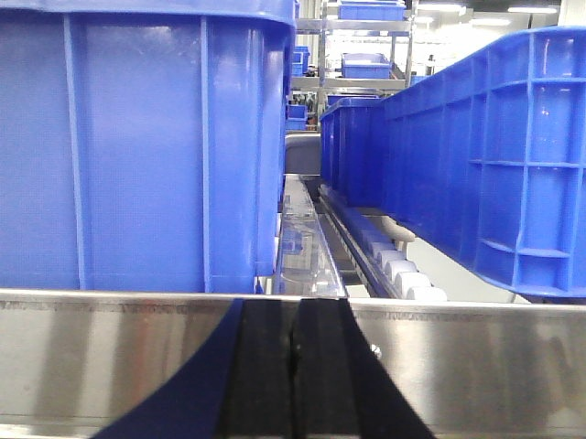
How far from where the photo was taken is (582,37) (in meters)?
0.255

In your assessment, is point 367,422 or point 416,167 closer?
point 367,422

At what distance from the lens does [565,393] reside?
0.245 metres

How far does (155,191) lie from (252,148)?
0.059 meters

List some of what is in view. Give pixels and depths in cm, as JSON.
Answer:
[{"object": "steel shelf rail", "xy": [476, 358], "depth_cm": 23.7}]

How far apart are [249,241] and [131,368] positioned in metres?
0.086

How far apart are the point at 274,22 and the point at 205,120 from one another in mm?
60

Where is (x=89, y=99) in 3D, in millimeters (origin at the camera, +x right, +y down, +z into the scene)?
(-95, -50, 226)

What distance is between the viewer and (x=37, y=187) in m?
0.248

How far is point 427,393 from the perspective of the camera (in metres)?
0.234

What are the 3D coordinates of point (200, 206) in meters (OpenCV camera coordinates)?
(-0.045, 0.004, 0.251)

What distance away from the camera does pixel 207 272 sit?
0.256 meters

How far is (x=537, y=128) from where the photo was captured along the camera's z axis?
0.919 feet

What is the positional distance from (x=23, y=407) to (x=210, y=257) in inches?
4.90

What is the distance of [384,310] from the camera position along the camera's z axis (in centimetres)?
23.6

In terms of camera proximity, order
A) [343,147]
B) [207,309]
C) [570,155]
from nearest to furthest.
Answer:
[207,309]
[570,155]
[343,147]

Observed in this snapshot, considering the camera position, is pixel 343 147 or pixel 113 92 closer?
pixel 113 92

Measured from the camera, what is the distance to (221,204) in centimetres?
25.0
